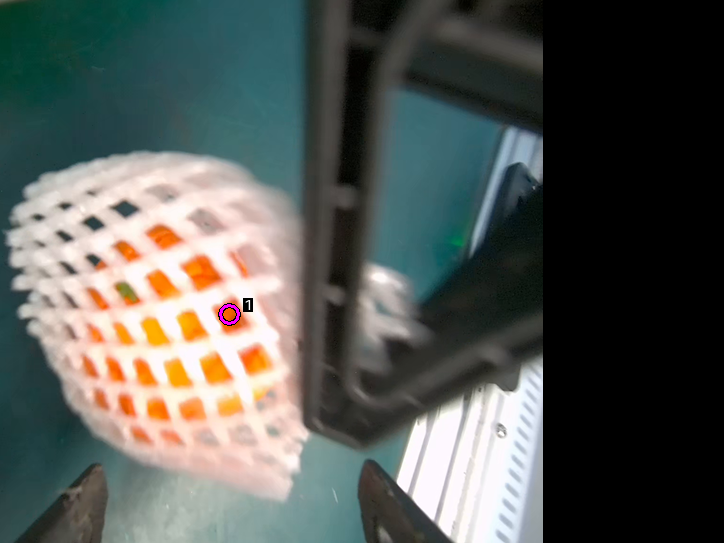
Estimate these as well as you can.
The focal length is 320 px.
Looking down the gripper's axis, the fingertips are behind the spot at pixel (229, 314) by 0.7 cm.
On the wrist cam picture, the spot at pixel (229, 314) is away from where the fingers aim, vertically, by 4.3 cm up.
